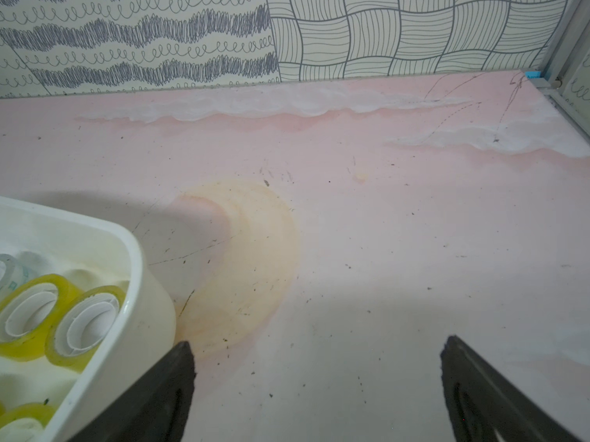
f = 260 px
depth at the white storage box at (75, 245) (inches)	7.4
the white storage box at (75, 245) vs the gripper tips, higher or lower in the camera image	higher
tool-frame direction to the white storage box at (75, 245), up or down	down
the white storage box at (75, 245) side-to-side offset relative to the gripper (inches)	left 6.8
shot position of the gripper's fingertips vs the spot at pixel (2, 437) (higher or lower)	higher
